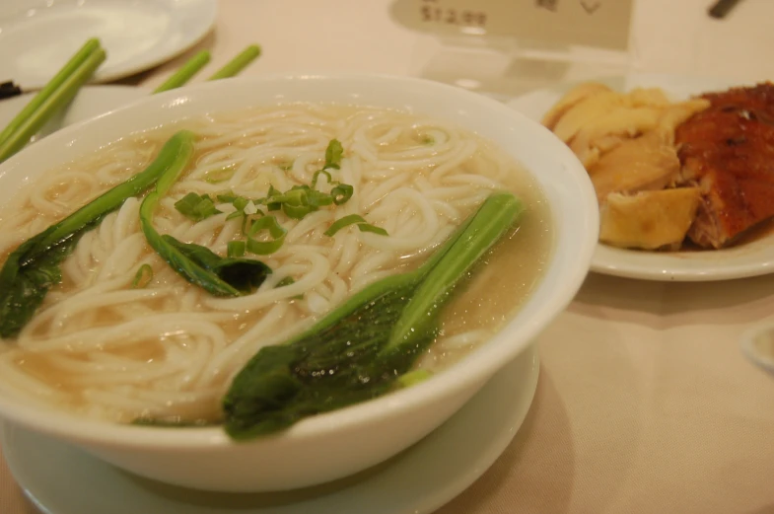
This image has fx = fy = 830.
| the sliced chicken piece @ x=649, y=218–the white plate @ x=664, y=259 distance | 22 mm. |
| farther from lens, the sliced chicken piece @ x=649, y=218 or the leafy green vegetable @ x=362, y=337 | The sliced chicken piece. |
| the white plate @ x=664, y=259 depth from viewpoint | 367 mm. |
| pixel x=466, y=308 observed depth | 287 mm. |
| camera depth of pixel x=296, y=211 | 324 mm. |
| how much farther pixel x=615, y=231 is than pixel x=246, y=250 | 74 mm. |
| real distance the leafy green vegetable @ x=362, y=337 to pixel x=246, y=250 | 69 mm. |
